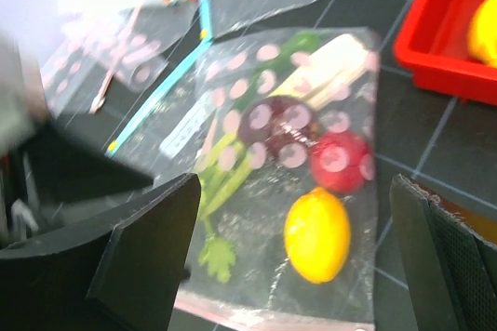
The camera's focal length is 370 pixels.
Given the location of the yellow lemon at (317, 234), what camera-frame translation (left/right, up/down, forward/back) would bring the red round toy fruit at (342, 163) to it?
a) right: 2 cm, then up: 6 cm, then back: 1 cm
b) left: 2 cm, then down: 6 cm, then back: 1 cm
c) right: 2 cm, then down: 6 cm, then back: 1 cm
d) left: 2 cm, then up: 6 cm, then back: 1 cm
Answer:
b
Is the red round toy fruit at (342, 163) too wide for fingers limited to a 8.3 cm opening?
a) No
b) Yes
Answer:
a
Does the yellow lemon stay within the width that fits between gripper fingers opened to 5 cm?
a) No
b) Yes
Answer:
a
